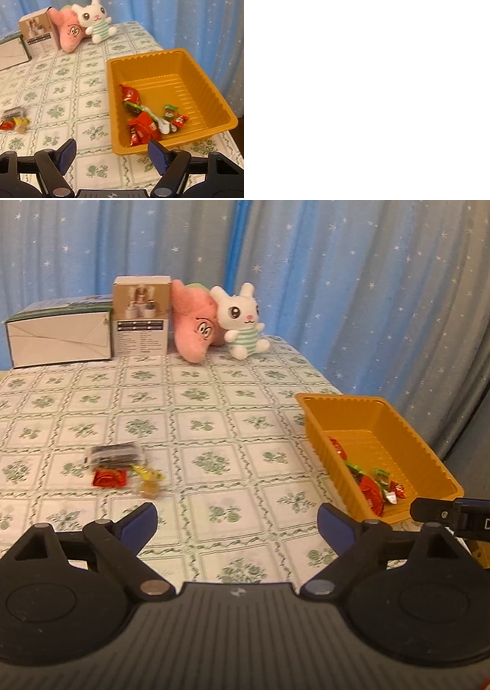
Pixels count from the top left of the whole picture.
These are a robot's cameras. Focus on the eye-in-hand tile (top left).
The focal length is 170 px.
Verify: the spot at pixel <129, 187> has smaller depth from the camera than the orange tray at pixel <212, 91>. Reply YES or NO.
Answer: YES
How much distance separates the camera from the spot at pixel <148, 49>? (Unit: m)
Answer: About 0.569 metres
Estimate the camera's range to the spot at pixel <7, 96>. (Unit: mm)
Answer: About 501 millimetres
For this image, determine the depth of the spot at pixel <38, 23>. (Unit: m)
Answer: About 0.588 metres
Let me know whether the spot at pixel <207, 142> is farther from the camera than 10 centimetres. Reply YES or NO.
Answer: YES
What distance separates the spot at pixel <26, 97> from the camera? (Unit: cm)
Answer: About 47.8 centimetres
